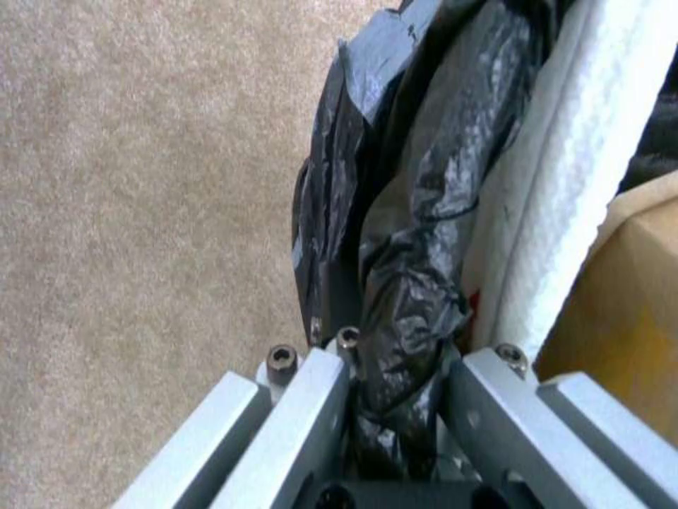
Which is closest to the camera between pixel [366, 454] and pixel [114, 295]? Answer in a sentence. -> Looking at pixel [366, 454] and pixel [114, 295], what sits nearer the lens is pixel [366, 454].
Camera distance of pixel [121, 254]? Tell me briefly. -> The photo places pixel [121, 254] at a depth of 0.350 m.
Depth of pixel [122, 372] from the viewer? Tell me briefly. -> In camera coordinates, pixel [122, 372] has a depth of 0.336 m.
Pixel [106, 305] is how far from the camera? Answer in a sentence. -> Relative to the camera, pixel [106, 305] sits at a depth of 0.337 m.
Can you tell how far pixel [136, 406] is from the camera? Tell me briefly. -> Pixel [136, 406] lies at roughly 0.338 m from the camera.
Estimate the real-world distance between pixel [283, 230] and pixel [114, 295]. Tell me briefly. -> The 3D distance between pixel [283, 230] and pixel [114, 295] comes to 0.191 m.
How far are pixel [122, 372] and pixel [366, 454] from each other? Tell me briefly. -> The 3D distance between pixel [122, 372] and pixel [366, 454] comes to 0.336 m.
